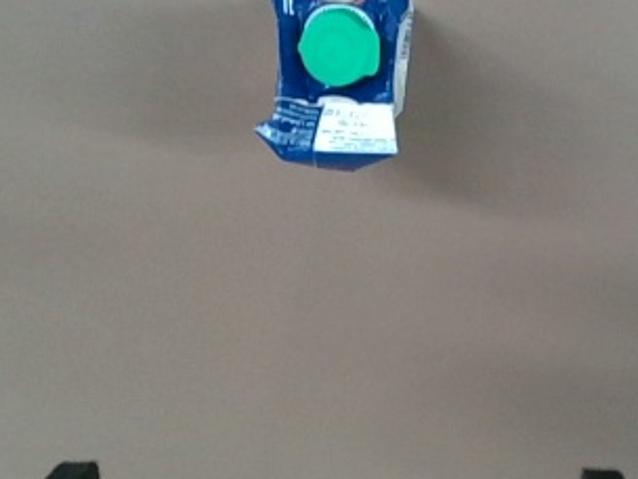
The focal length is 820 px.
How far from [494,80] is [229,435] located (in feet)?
1.052

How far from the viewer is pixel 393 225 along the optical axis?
55.9 centimetres

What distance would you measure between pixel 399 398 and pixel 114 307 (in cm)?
21.4

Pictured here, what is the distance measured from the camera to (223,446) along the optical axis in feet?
2.033

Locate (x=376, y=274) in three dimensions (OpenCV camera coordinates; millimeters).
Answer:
(41, 24, 570)

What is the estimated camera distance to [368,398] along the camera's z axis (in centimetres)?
59.7

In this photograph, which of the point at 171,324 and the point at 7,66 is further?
the point at 171,324

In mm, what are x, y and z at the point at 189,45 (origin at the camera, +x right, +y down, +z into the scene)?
(-84, -129, 540)

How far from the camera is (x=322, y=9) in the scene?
0.333 m

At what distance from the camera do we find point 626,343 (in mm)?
564

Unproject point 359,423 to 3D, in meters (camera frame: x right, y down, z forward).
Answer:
(0.031, 0.134, 0.603)

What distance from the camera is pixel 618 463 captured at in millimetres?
590

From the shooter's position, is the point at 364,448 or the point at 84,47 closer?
the point at 84,47

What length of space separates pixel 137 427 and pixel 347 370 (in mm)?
162

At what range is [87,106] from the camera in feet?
1.834

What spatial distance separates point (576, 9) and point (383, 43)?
228mm

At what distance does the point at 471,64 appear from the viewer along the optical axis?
523 millimetres

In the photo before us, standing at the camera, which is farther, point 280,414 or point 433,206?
point 280,414

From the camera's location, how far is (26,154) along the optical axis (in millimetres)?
573

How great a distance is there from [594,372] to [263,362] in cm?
23.9

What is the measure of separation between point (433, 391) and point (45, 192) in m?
0.306
